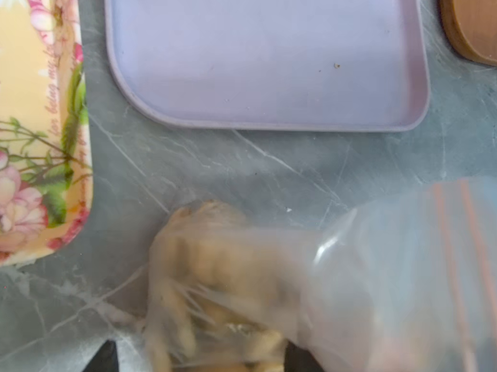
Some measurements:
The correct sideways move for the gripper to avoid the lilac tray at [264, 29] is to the left.
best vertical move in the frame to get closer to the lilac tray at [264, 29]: up
